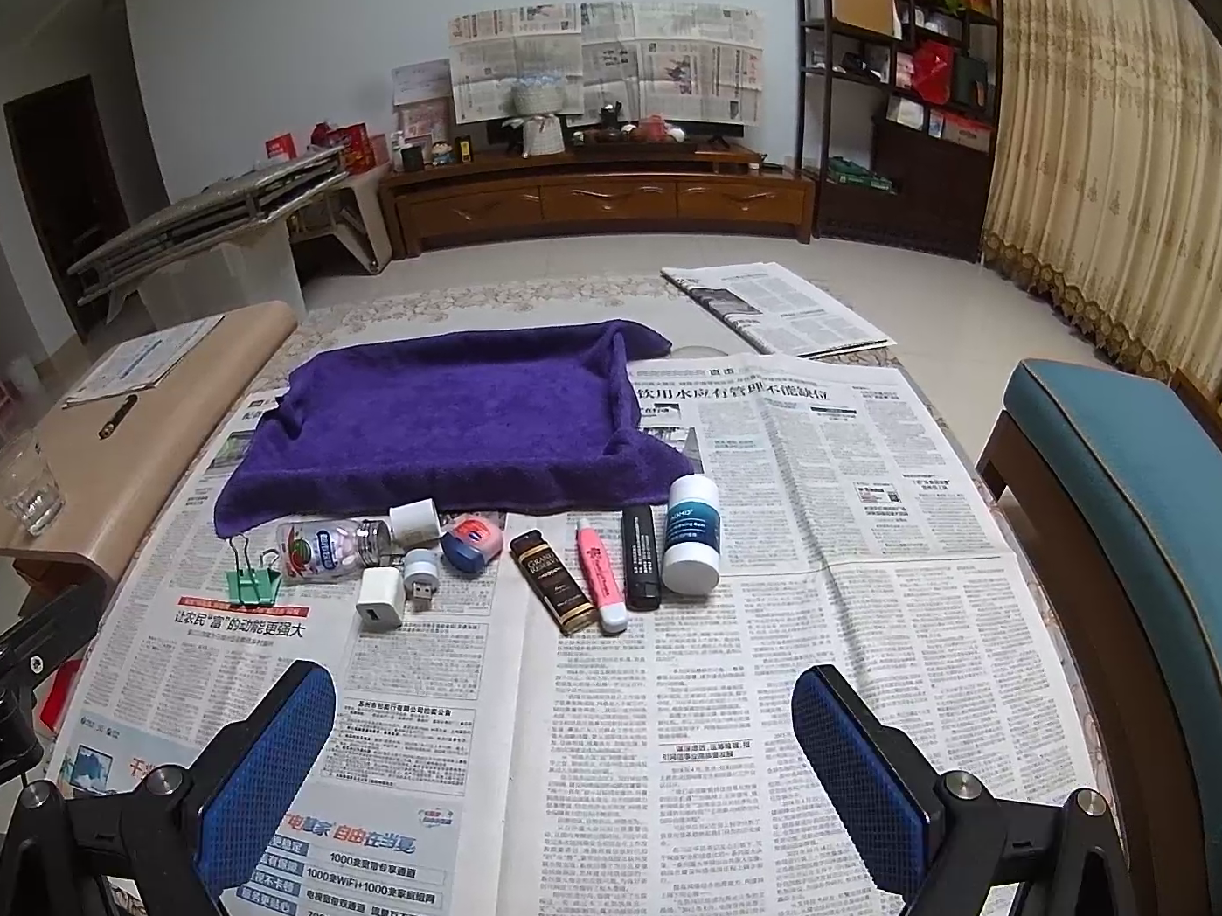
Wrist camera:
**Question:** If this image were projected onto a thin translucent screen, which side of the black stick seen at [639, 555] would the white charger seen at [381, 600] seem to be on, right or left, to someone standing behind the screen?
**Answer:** Right.

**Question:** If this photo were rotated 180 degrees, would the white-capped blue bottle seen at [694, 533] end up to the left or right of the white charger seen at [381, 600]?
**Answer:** Left.

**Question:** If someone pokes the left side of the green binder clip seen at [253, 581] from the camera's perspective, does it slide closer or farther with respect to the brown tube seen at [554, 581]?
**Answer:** Closer.

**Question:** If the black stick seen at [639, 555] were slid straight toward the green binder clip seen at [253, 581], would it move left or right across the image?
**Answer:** Left.

